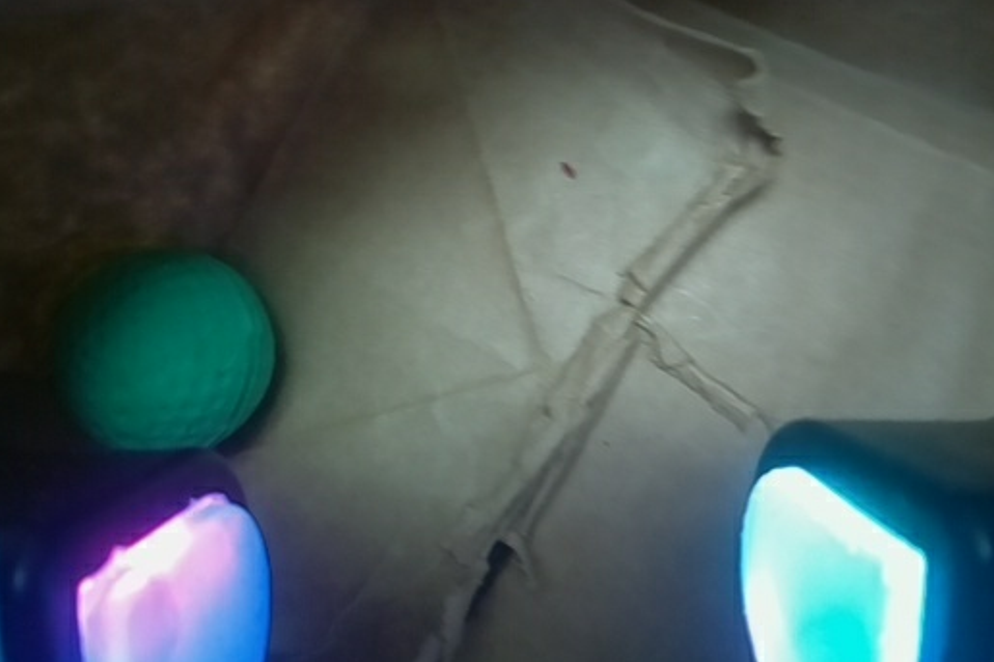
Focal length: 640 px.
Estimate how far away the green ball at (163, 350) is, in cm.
11.2
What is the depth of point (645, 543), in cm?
11.7
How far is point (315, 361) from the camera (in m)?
0.134
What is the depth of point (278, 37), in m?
0.139
